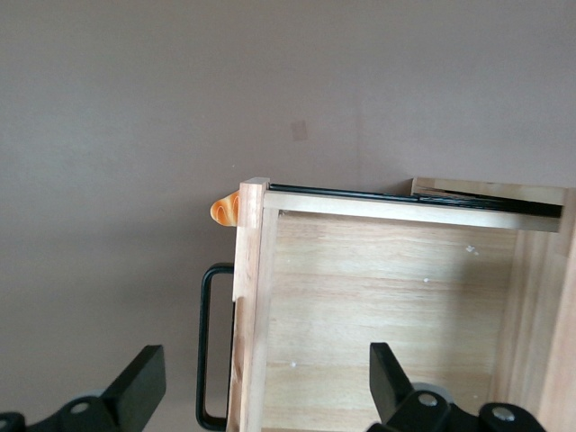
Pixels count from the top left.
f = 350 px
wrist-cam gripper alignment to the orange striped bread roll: Left: 3.4 inches; up: 0.3 inches.
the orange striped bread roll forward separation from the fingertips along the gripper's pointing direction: 15.1 inches.
